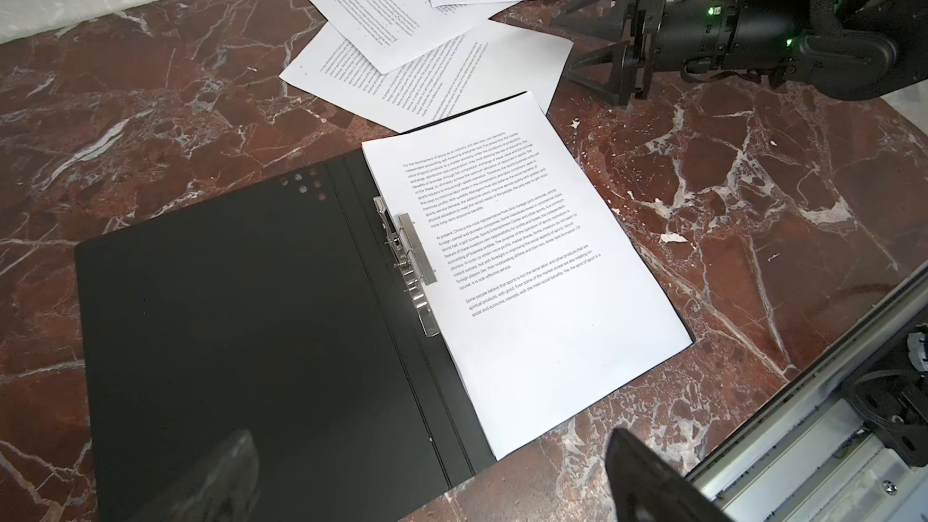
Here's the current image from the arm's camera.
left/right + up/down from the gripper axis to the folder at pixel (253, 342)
The alignment correction needed for the folder at pixel (253, 342) in the tool frame is 14.6 cm to the left and 11.6 cm down.

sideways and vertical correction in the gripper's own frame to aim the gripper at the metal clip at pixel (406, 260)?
You'd move 1.8 cm to the left and 7.5 cm down.

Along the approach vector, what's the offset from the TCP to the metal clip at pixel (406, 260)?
Still 23.5 cm.

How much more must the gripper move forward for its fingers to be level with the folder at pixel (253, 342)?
Something like 17.7 cm.

